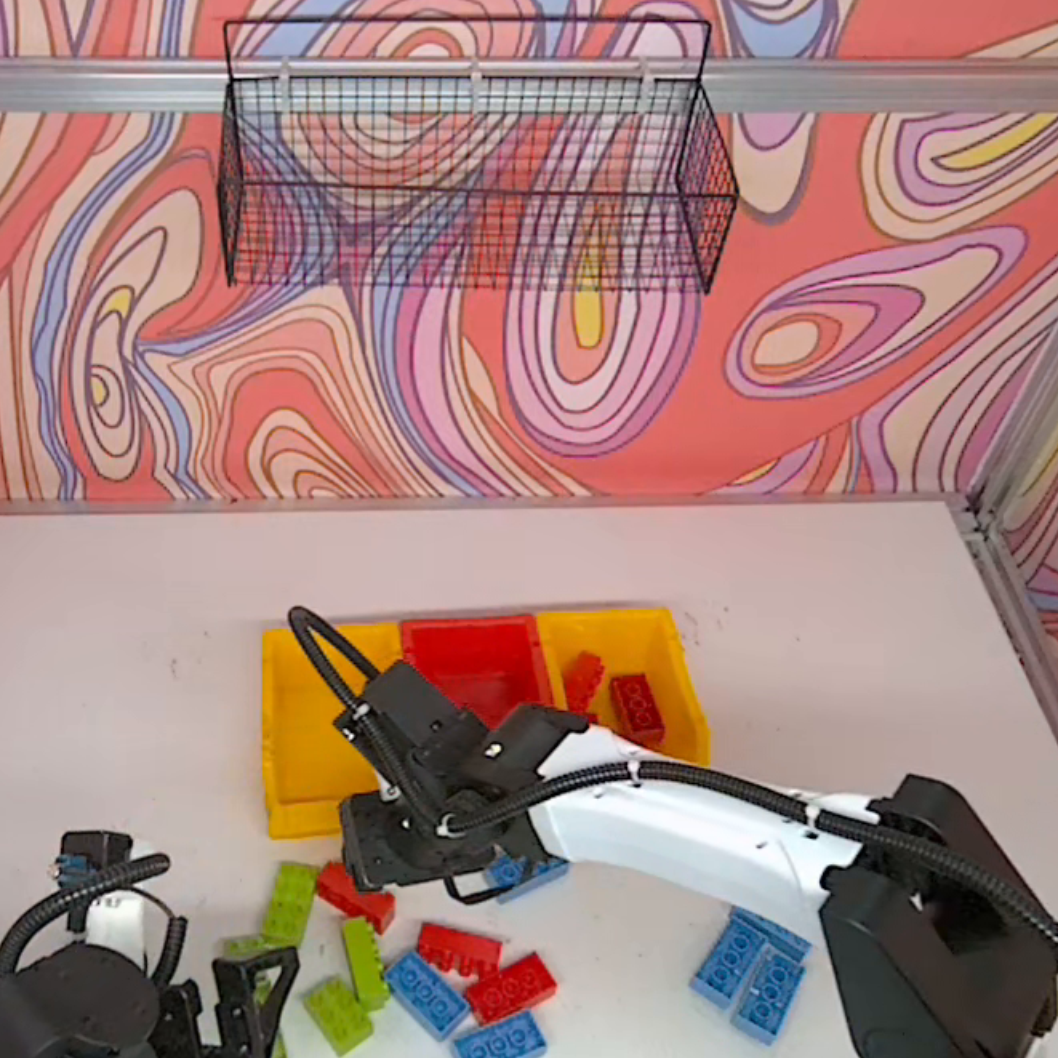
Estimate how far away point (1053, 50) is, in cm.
93.6
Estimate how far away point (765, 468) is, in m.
1.273
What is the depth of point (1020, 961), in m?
0.523
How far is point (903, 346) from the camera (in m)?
1.149
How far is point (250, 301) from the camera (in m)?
1.114
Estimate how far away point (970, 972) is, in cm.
50.3
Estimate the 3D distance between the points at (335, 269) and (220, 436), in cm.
22.7
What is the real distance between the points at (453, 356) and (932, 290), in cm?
45.4
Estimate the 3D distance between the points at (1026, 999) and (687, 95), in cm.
70.6
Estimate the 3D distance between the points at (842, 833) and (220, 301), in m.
0.794
